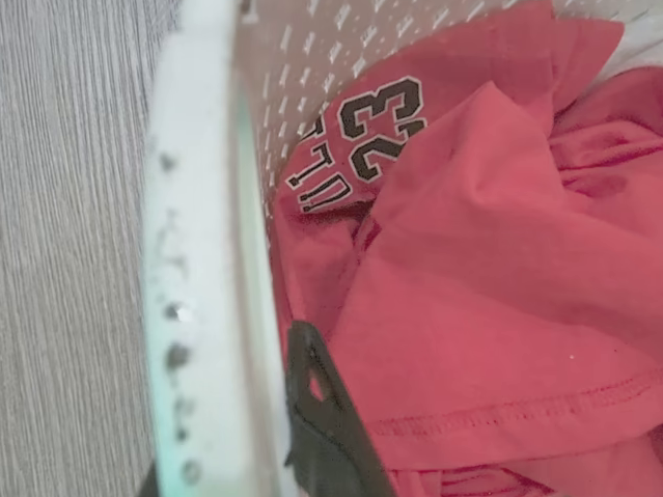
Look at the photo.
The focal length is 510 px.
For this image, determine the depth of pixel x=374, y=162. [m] 0.190 meters.
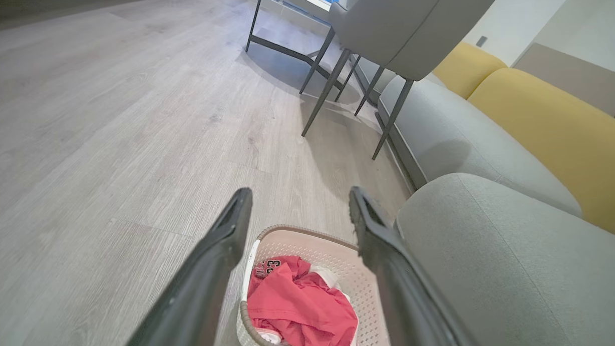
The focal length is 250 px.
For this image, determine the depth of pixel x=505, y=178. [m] 0.799 meters.
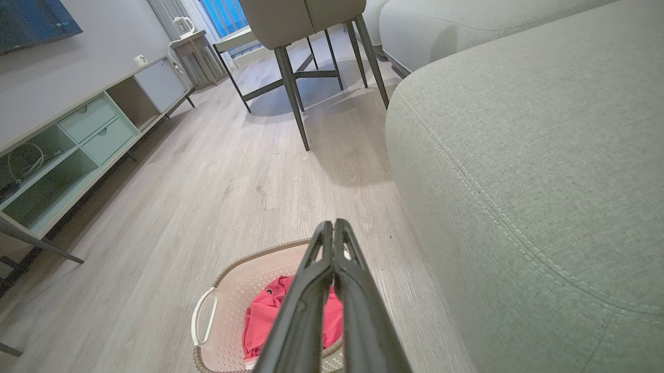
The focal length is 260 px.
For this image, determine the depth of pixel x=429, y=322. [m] 0.474 meters.
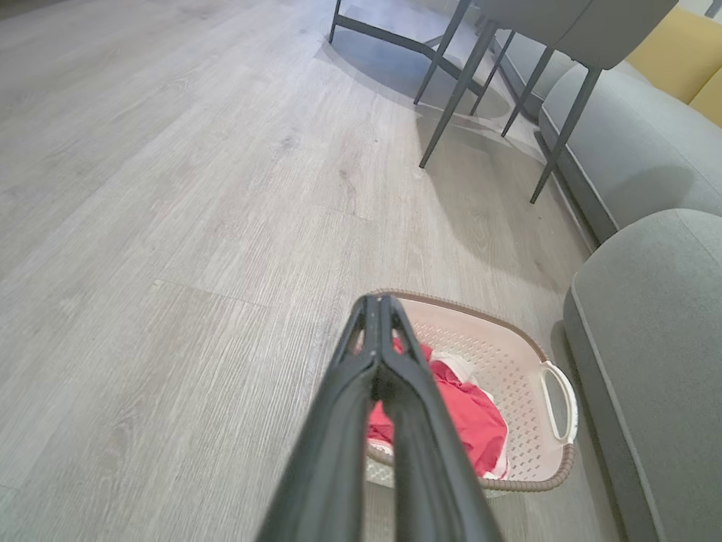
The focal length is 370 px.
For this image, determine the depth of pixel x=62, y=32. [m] 1.044 meters.
